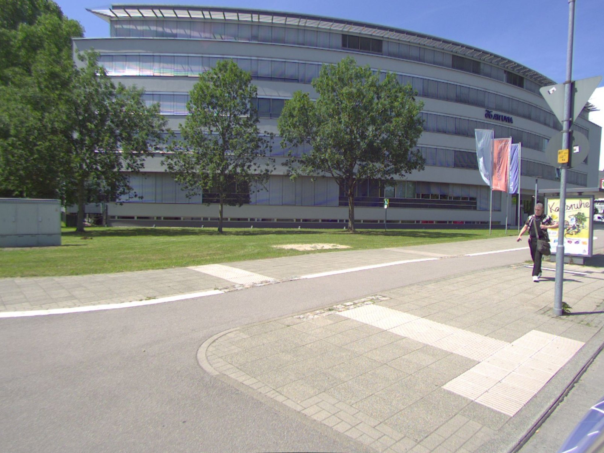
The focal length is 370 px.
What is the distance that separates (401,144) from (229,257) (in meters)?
15.6

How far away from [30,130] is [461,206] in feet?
123

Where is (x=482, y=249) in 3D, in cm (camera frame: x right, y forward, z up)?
(745, 1543, -90)

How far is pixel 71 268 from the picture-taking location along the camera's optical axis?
853cm

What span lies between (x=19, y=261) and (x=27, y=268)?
1235mm

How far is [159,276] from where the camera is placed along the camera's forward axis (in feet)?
26.0

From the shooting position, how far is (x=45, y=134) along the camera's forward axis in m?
20.8

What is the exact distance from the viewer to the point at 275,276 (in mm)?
8209

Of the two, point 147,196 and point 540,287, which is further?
point 147,196

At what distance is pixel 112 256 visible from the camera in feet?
33.1

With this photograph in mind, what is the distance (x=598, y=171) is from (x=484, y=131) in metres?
48.3

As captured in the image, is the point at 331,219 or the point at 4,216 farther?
the point at 331,219

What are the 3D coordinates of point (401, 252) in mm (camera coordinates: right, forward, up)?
(3463, 13072, -883)

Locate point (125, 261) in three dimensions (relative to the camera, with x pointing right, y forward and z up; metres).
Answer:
(-4.53, 9.67, -0.86)

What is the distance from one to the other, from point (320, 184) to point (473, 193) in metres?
17.8

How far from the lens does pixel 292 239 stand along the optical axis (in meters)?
16.5

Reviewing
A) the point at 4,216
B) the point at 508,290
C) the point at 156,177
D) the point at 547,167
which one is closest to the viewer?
the point at 508,290

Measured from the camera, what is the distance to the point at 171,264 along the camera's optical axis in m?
9.29

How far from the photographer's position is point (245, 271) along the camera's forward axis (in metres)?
8.58

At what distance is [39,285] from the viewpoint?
6.87 m

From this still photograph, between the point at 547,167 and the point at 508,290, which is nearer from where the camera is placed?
the point at 508,290

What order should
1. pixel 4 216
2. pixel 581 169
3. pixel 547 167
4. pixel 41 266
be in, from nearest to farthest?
pixel 41 266 < pixel 4 216 < pixel 547 167 < pixel 581 169

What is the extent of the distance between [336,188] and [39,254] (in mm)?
26901
